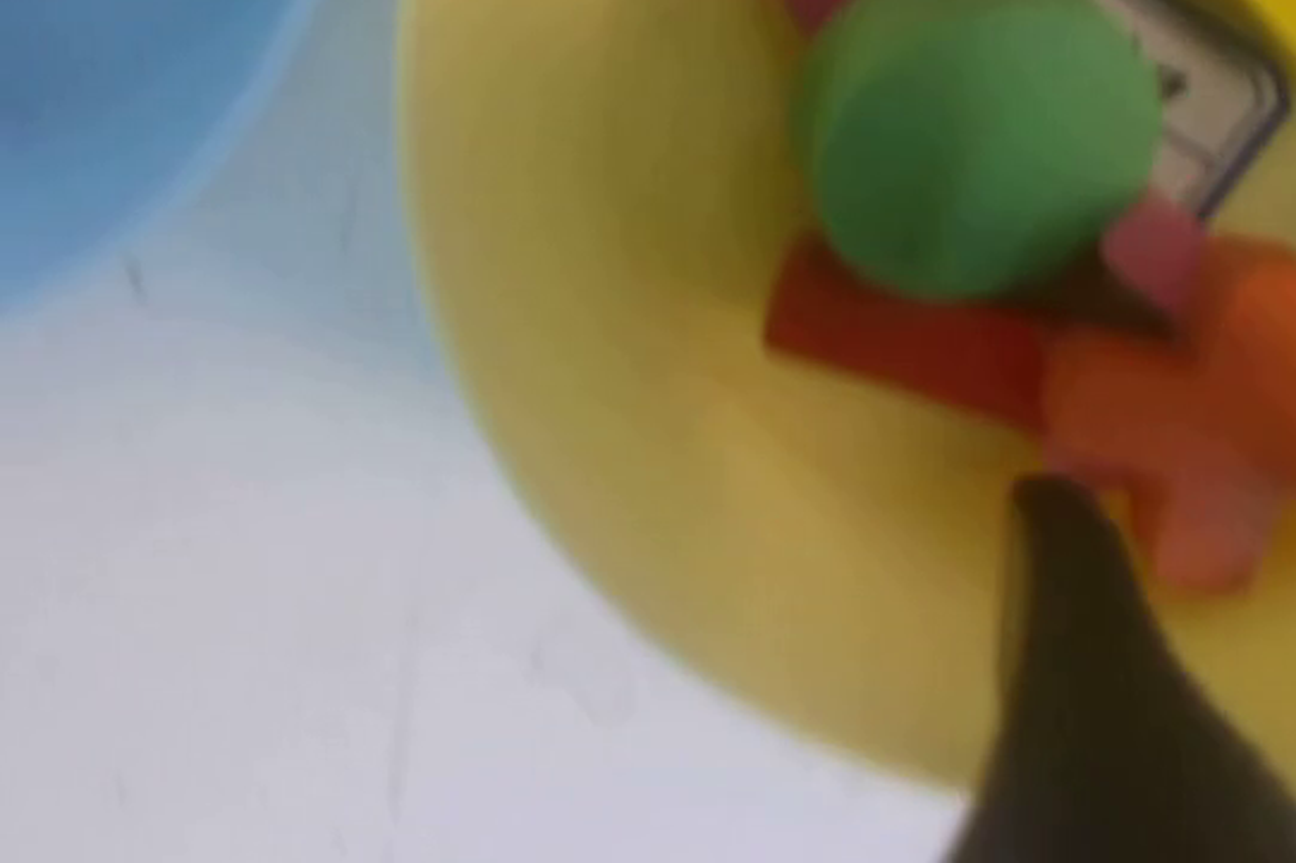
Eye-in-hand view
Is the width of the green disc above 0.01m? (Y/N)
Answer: Y
